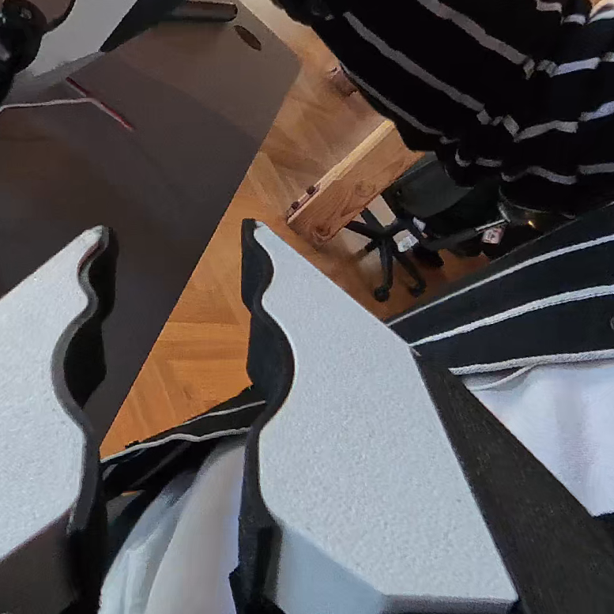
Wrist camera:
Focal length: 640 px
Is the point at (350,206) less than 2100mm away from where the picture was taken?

no

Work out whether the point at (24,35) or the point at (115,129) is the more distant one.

the point at (115,129)

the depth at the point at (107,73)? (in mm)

392mm

